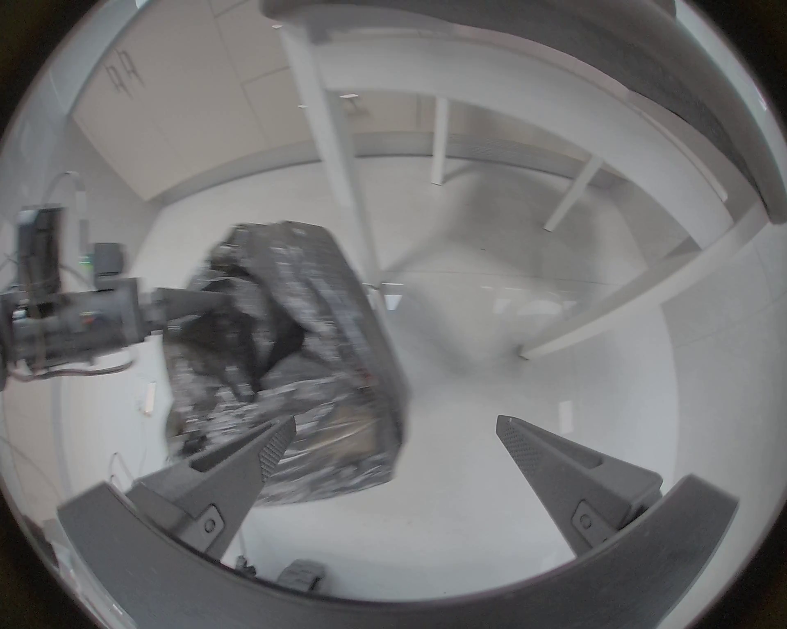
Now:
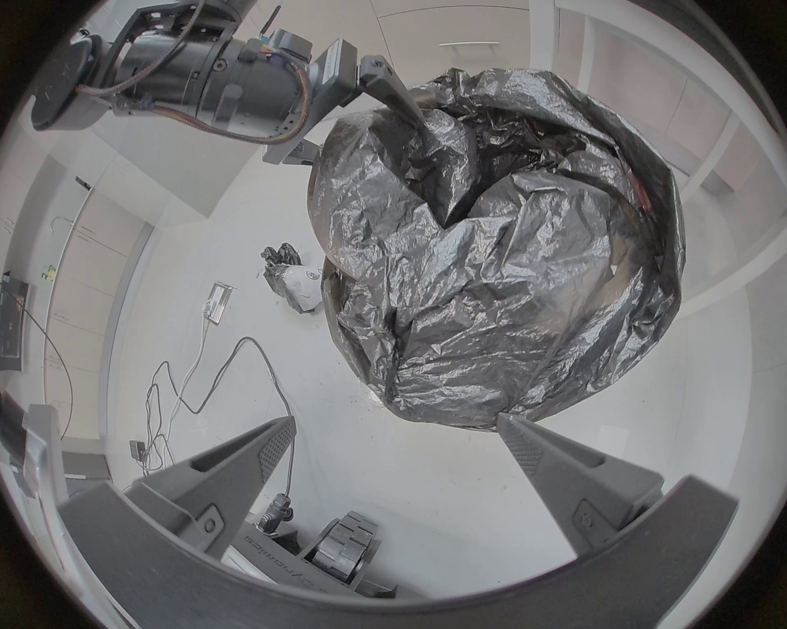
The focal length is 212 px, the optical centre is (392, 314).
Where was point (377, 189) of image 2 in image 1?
[189, 394]
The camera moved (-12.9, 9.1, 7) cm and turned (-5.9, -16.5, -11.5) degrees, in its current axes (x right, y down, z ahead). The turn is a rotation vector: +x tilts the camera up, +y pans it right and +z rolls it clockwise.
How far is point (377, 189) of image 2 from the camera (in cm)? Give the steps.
Same point in image 1: (189, 394)
Lens distortion: too large to triangulate
Depth: about 11.0 cm
